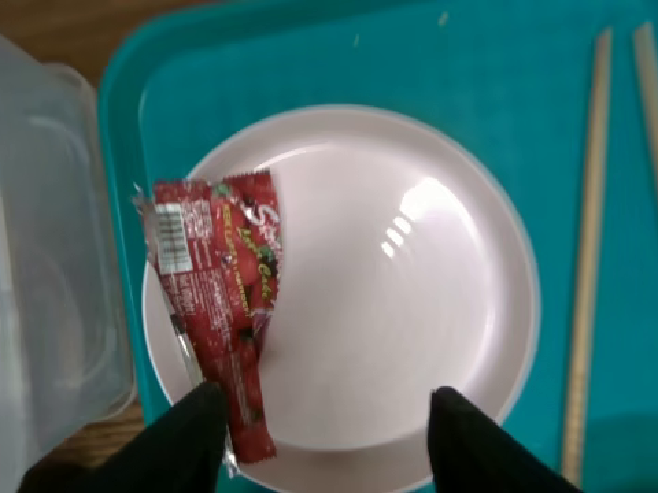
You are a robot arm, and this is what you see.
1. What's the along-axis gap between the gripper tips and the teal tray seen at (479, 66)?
174 mm
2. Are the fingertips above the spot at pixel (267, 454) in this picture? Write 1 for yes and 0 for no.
1
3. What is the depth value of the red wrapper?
211 mm
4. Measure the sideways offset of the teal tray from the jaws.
right by 77 mm
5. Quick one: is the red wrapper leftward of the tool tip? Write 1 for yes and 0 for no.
1
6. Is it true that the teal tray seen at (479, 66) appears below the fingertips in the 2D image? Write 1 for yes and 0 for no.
0
